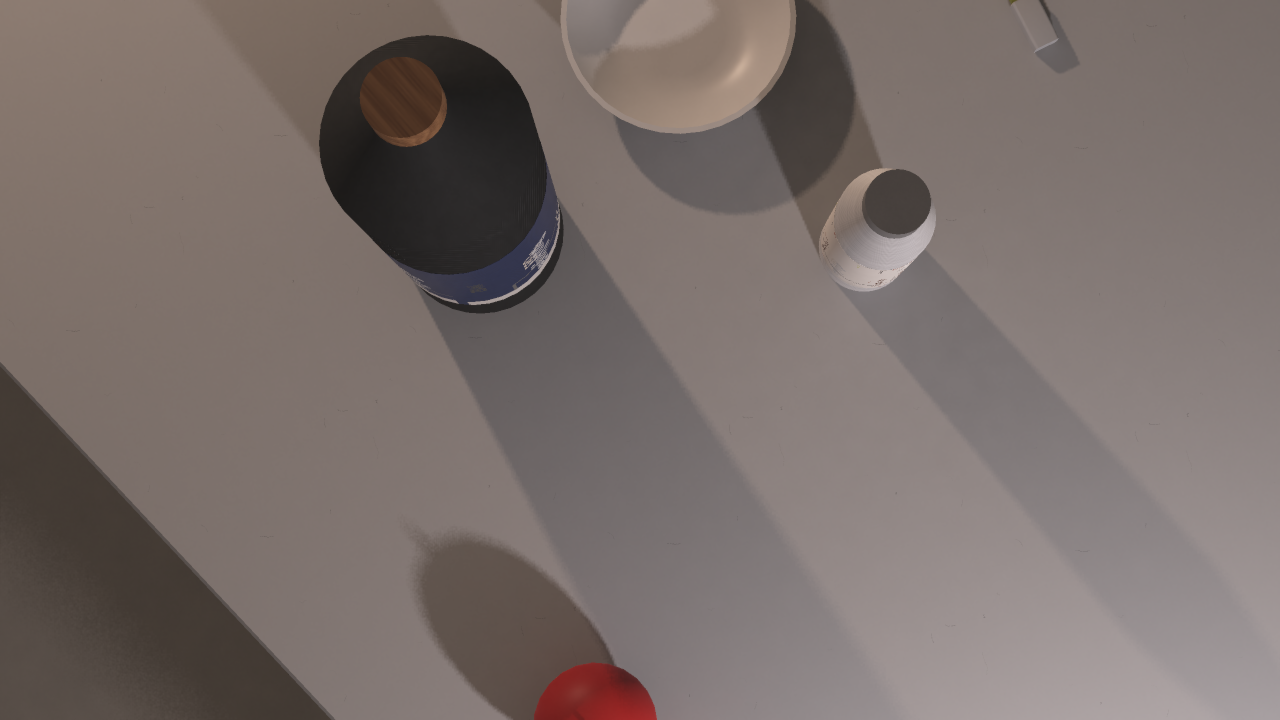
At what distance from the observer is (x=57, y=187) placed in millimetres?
988

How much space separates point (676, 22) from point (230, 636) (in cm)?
102.1

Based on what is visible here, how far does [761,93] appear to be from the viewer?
0.96 metres

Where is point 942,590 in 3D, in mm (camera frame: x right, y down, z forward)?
(157, 120, 966)

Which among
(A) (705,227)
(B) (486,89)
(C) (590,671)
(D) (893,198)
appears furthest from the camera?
(A) (705,227)

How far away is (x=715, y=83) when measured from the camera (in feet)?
3.23

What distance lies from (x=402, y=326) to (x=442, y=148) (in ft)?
0.95

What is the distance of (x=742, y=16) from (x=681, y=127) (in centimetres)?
7.5

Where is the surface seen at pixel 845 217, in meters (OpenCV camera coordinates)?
(0.097, -0.067, 0.876)

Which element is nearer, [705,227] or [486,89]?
[486,89]

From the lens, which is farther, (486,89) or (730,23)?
(730,23)

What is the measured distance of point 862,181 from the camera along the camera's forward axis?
2.873ft

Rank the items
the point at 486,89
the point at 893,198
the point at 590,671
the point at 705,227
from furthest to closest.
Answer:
the point at 705,227
the point at 590,671
the point at 893,198
the point at 486,89

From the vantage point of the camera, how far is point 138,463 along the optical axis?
97.5 cm

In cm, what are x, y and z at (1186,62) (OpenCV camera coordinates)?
(29.1, -15.9, 98.9)

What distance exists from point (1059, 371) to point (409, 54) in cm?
41.7

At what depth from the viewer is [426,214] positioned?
0.73 m

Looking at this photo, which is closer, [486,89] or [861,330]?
[486,89]

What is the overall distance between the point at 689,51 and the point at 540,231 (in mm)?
181

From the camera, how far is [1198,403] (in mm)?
973

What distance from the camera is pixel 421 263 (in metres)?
0.80

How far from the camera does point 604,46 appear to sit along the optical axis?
3.231 feet

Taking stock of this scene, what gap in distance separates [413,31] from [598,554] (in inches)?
11.65
